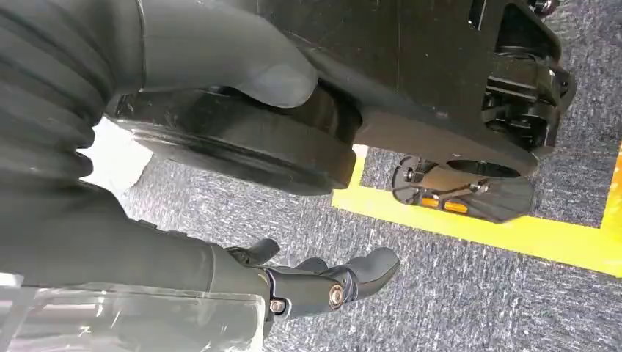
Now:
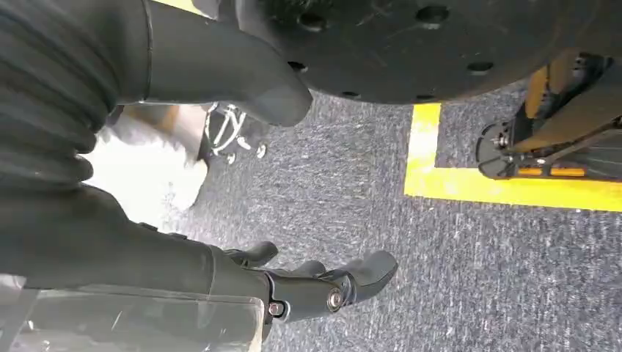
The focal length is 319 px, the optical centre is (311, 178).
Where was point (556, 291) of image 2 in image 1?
[434, 303]
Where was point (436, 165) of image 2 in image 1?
[361, 183]
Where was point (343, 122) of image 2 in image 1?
hidden
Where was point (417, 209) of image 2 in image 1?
[340, 220]
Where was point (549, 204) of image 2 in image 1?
[441, 232]
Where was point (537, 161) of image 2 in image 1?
[436, 195]
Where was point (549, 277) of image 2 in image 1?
[431, 291]
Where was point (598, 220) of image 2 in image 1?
[472, 249]
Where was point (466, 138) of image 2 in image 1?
[388, 164]
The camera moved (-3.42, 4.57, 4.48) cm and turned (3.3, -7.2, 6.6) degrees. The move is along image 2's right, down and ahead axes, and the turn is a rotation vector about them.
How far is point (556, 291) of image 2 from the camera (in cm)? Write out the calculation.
In image 1: (434, 303)
Lens distortion: small
With the camera's turn undone = (434, 303) rotated by (-3.3, 7.2, -6.6) degrees = (503, 315)
Parallax in x = 503 - 556 = -53 px
Pixels from centre = 503 - 311 = 192 px
Depth = (focal length * move right - pixels from centre * move ahead) / parallax = (319 * (-3.42) - 192 * 4.48) / (-53) = (-1090.98 - 860.16) / (-53) = -1951.14 / (-53) = 36.8 cm
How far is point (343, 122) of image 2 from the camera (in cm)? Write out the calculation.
In image 1: hidden, so can't triangulate
Depth ~ 58.5 cm
